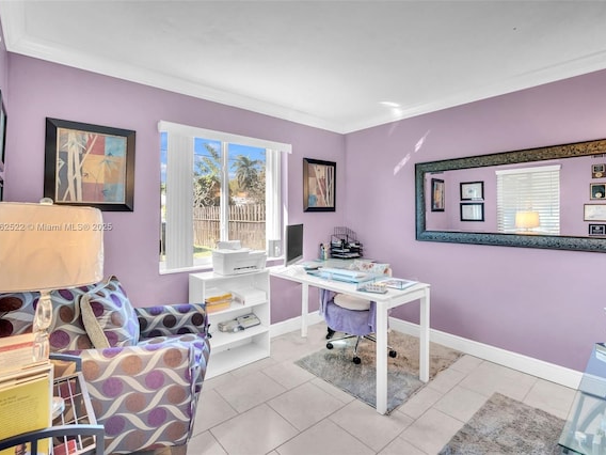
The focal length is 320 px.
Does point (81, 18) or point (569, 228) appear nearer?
point (81, 18)

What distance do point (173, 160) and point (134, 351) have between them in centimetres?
180

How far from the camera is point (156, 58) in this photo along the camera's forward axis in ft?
8.03

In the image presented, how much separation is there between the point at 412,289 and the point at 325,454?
4.14ft

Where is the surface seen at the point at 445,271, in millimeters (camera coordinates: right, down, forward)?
(1469, 456, 3238)

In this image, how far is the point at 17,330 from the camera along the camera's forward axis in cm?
159

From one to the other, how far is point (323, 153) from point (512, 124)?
2040 millimetres

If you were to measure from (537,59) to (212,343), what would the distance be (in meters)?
3.43

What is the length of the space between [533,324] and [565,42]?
215 cm

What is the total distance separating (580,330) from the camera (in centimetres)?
241

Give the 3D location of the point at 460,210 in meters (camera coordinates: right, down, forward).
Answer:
(1.57, -0.16, 3.12)

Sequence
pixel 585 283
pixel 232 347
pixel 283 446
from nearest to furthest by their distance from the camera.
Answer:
1. pixel 283 446
2. pixel 585 283
3. pixel 232 347

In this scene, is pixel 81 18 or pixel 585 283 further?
pixel 585 283

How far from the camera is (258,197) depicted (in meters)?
3.59

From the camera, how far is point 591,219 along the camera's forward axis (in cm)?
234

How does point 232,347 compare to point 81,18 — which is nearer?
point 81,18

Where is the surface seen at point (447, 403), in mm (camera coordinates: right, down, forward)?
(1056, 1279, 2293)

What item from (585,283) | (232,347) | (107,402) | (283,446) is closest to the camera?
(107,402)

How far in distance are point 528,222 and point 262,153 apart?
2.67 m

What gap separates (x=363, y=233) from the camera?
13.3ft

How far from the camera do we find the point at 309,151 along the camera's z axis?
388 centimetres

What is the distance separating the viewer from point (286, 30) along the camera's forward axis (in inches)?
80.3

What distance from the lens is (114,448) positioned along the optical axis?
1.52m
